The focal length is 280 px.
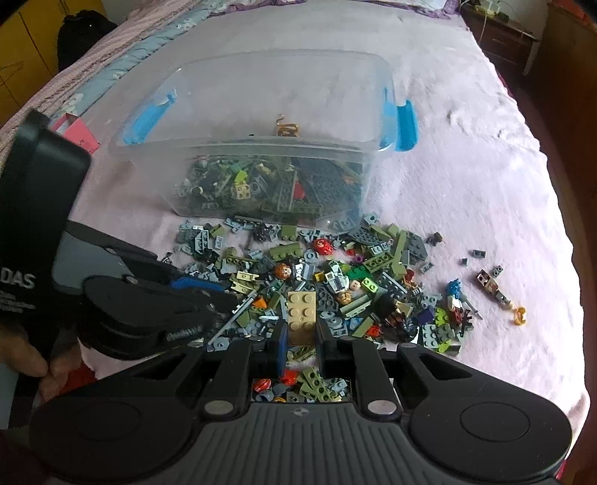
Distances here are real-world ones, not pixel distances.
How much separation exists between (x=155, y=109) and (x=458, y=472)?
0.400 meters

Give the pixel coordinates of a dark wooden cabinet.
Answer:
(503, 38)

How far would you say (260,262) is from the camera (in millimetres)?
290

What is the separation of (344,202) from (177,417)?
24.2 cm

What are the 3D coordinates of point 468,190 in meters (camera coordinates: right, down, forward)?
(0.228, -0.096, 0.325)

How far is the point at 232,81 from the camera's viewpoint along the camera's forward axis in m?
0.316

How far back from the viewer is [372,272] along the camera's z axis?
0.281 m

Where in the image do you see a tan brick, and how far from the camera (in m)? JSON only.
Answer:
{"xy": [302, 312], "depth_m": 0.147}

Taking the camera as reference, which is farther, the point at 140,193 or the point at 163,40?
the point at 163,40

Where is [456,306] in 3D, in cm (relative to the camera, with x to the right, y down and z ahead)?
(15.9, 4.9, 25.1)

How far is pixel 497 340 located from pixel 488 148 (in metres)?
0.320

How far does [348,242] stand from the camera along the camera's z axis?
303mm

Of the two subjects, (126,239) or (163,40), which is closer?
(126,239)

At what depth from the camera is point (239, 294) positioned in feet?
0.937

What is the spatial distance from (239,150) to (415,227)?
0.217 metres

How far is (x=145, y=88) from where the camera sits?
1.953 ft

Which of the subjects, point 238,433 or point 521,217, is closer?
point 238,433

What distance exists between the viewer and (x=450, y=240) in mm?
295

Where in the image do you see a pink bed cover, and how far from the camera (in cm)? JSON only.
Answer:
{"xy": [484, 167], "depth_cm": 34.3}

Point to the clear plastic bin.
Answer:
[260,112]

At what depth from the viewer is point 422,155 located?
14.17 inches
